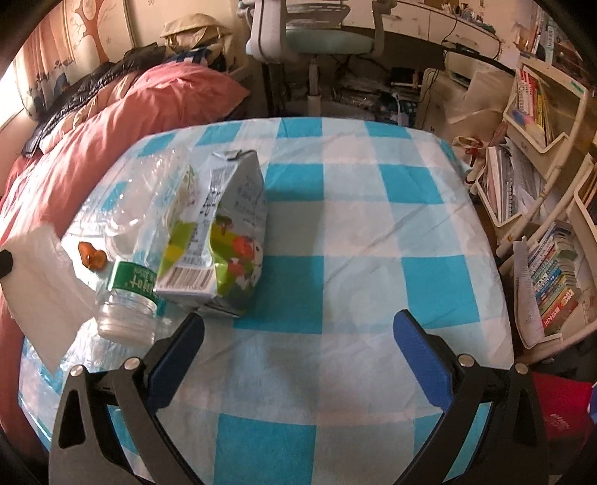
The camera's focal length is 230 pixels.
Prompt: So which is further, the blue-and-white checked cloth at x=355, y=232 or the flattened drink carton at x=224, y=232?
Response: the blue-and-white checked cloth

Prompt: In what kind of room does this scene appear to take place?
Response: It appears to be a cluttered bedroom with a desk area.

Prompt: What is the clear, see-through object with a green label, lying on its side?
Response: Bottle

Prompt: Next, the distance between the spot at pixel x=138, y=336 and the blue-and-white checked cloth at x=355, y=232. Roughly is fine.
Response: 16 cm

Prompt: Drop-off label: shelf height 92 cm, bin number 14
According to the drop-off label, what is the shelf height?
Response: 92 cm

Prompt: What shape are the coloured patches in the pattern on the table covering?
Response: The coloured patches are squares or rectangles.

